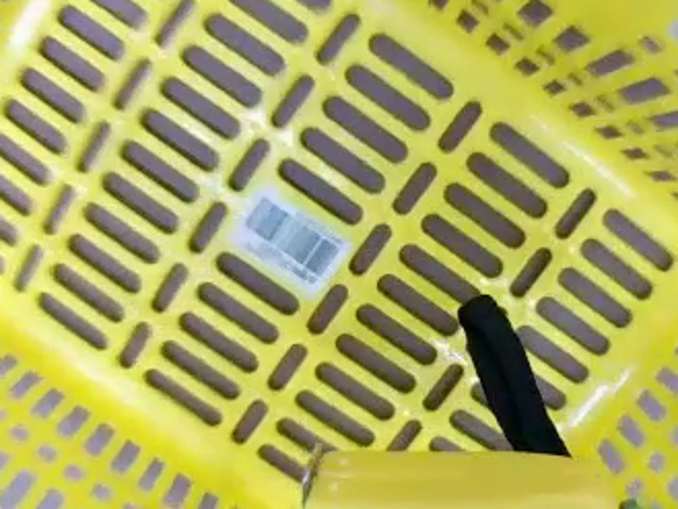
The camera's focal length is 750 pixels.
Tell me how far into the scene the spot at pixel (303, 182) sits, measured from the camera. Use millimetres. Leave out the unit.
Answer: 273
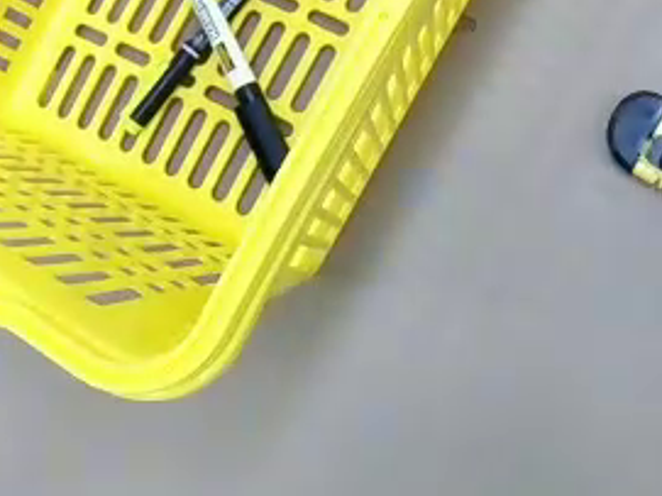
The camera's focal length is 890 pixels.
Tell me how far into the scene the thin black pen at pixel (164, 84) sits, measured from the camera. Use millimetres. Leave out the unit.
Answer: 409
